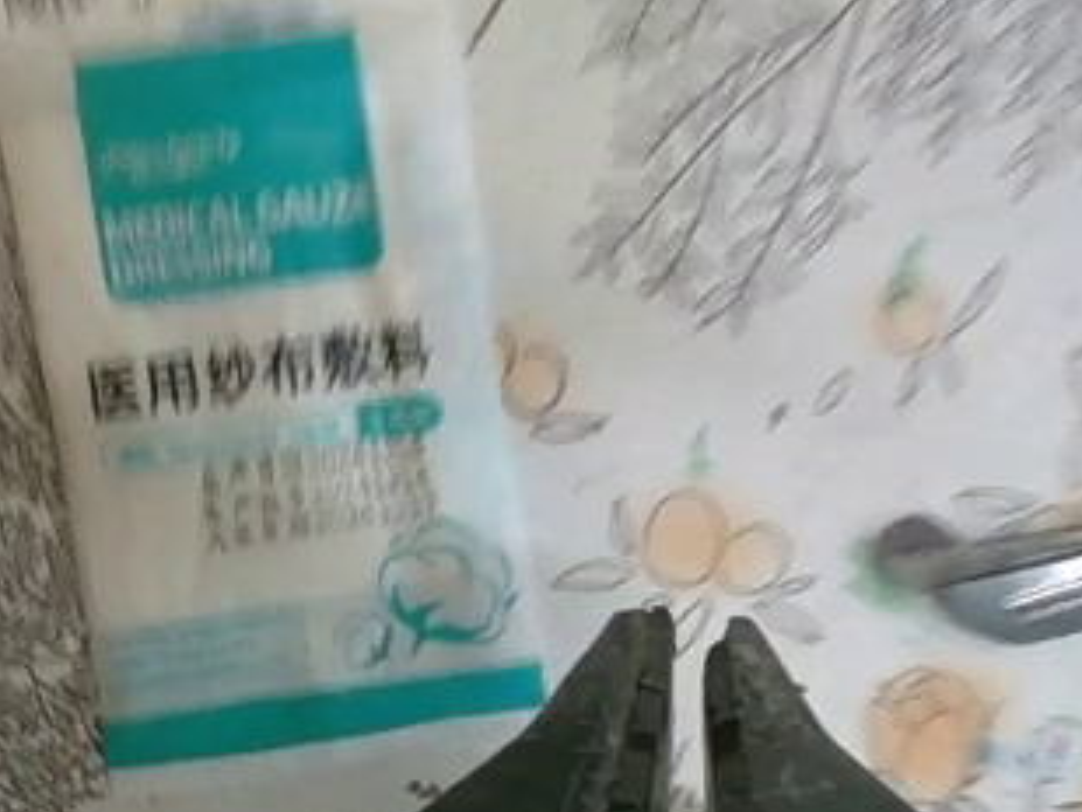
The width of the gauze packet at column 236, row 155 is 6 cm.
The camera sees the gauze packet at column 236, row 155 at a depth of 20 cm.
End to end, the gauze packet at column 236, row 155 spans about 10 cm.
